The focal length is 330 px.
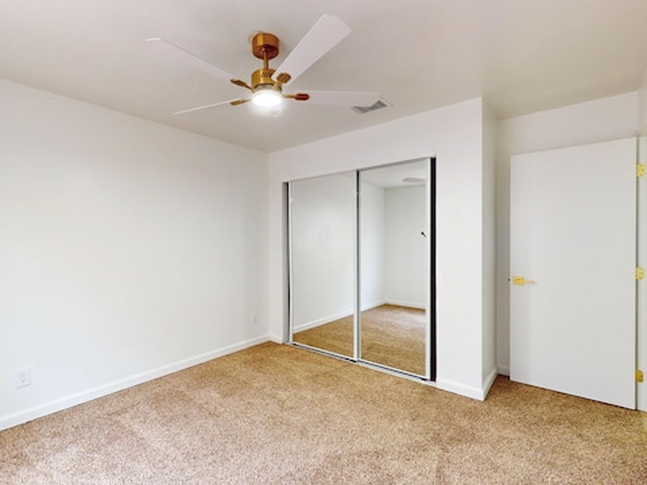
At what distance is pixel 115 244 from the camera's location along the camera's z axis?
9.02 ft

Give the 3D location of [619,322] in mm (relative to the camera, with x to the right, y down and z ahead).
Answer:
(2270, 626, 2933)

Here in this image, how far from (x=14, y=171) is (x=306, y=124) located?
244cm

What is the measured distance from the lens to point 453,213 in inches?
120

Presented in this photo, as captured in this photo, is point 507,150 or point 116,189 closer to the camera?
point 116,189

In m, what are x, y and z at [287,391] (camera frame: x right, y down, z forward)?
(-0.33, 1.30, 2.90)

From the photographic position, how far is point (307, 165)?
3959 mm

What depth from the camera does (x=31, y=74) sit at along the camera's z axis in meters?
2.05

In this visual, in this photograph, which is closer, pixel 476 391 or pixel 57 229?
pixel 57 229

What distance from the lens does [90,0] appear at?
4.77ft

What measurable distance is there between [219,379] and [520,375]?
2764 millimetres

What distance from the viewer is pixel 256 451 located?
6.74 feet

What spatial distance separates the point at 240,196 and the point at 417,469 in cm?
310

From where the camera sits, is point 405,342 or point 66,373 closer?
point 66,373

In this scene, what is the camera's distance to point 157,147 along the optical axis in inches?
120

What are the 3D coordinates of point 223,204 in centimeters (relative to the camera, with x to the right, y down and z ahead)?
(-118, -44, 372)

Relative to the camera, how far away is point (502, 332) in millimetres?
3498

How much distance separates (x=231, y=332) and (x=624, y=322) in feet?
11.6

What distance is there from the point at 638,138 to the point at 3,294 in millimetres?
4869

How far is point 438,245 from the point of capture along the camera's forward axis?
3.12m

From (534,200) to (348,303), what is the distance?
2.02 m

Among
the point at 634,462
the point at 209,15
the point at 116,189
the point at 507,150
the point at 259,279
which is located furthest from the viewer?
the point at 259,279

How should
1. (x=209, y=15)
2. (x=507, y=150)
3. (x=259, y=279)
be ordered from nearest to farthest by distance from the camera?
(x=209, y=15), (x=507, y=150), (x=259, y=279)
